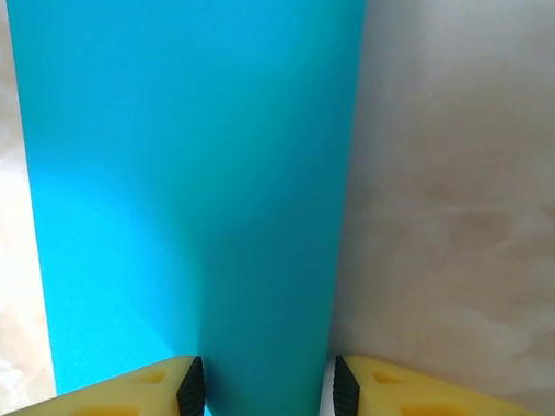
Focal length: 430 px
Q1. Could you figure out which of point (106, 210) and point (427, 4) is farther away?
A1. point (106, 210)

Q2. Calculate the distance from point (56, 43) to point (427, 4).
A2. about 3.2 in

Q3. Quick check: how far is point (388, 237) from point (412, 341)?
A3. about 0.9 in

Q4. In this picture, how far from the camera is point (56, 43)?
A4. about 3.9 in

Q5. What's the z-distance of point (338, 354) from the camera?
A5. about 3.7 in

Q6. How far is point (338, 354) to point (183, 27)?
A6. about 2.9 in

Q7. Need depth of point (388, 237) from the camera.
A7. about 3.2 in

